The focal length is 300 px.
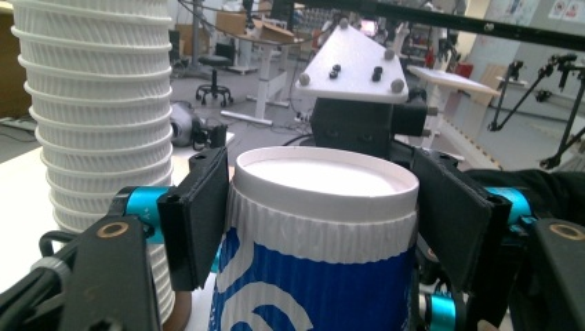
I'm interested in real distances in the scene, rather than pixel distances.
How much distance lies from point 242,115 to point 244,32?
2.401 ft

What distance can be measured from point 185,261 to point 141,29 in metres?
0.141

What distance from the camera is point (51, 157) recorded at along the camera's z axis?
176 millimetres

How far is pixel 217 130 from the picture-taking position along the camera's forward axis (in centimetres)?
199.2

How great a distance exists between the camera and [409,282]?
8.7 cm

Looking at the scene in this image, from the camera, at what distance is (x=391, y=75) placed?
5.65 inches

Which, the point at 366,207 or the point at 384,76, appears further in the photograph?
the point at 384,76

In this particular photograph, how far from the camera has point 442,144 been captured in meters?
3.008

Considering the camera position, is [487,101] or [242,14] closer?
[242,14]

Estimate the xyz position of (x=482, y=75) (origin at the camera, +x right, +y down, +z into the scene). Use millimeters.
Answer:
(3425, -1633, 5376)

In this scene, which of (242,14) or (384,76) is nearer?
(384,76)

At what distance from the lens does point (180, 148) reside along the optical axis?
6.255ft

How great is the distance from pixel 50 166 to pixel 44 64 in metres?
0.061

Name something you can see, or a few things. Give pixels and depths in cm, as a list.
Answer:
- cup [324, 233]: 7.2 cm

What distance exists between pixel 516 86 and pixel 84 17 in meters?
2.394

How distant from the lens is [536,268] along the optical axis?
6.1cm

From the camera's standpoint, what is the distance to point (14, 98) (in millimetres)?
2006

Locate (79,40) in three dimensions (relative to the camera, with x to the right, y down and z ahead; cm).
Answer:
(-10.6, -6.2, 14.8)
